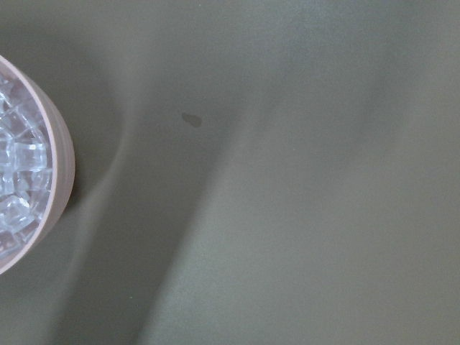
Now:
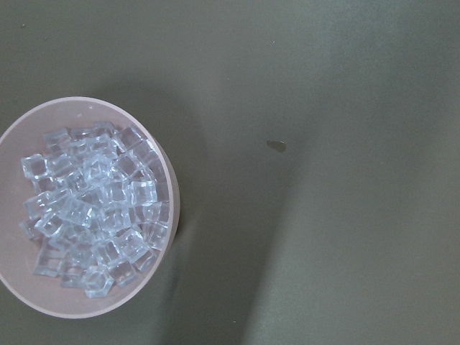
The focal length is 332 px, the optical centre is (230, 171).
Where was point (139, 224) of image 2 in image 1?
[28, 191]
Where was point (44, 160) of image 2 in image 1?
out of view
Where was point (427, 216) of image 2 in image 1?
[329, 206]
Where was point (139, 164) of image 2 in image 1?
[26, 123]
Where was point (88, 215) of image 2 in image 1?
out of view
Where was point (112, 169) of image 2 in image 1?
out of view
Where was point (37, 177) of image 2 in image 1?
out of view
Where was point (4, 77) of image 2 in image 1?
out of view
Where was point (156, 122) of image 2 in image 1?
[60, 77]
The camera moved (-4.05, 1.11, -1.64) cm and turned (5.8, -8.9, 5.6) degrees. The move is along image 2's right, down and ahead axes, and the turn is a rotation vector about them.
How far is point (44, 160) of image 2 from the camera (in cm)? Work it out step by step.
Same point in image 1: out of view, so can't triangulate
Estimated depth ≈ 35.4 cm
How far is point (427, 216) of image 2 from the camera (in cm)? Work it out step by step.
Same point in image 1: (329, 206)
Lens distortion: small
Corrected for the turn = (329, 206) rotated by (-5.8, 8.9, -5.6) degrees = (395, 230)
Parallax in x = 395 - 427 = -32 px
Pixels from centre = 395 - 230 = 165 px
Depth = (focal length × move right - pixels from centre × move ahead) / parallax = (332 × (-4.05) - 165 × (-1.64)) / (-32) = (-1344.6 - (-270.6)) / (-32) = -1074 / (-32) = 33.6 cm
